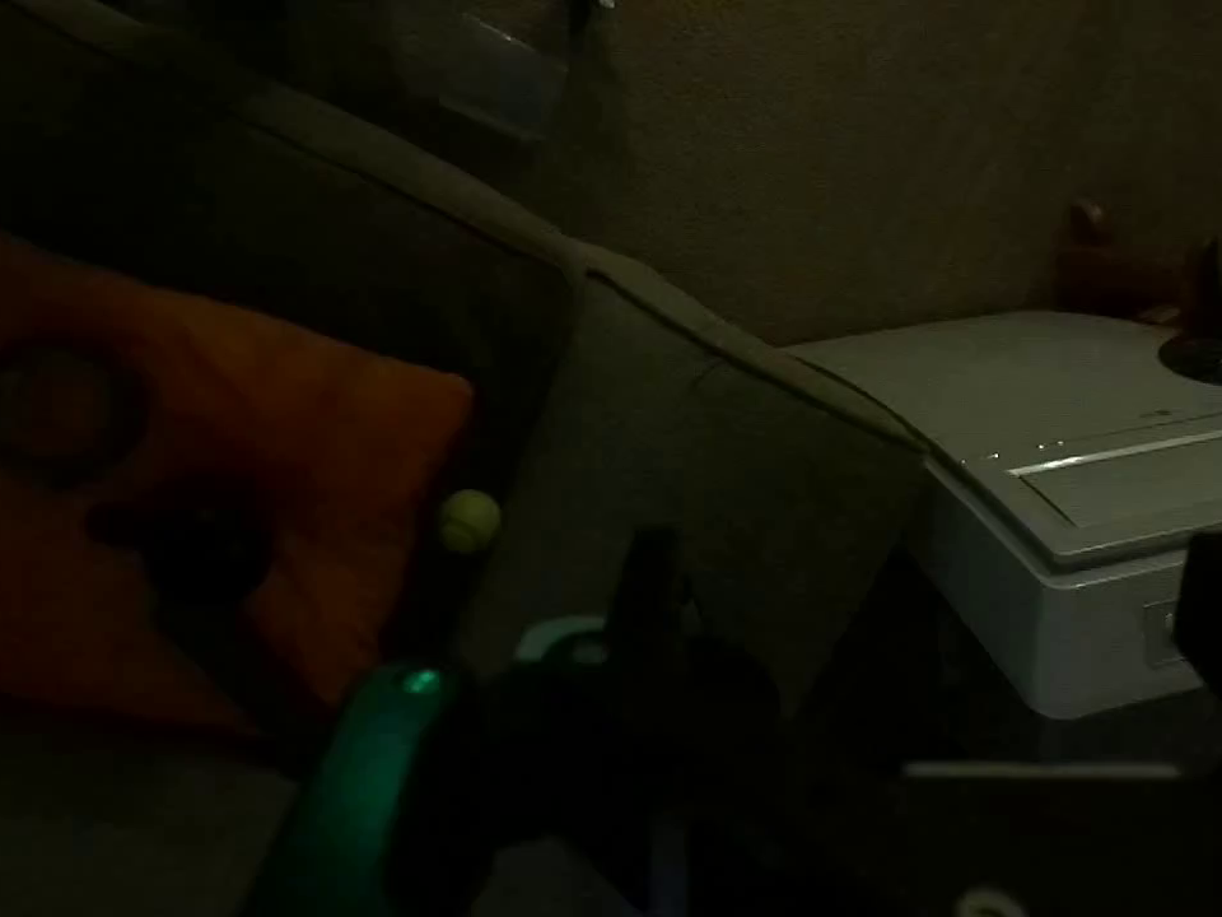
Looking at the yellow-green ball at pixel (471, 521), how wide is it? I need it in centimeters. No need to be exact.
Roughly 6 cm
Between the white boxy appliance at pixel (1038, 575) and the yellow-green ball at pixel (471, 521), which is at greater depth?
The yellow-green ball
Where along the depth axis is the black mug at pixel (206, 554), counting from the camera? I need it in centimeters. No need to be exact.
Roughly 74 cm
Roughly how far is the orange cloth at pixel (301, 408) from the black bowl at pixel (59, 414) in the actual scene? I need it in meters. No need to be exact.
Roughly 0.17 m
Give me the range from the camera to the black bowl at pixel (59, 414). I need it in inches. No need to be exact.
Roughly 28 in
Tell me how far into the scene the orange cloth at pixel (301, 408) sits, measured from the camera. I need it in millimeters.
Roughly 775 mm
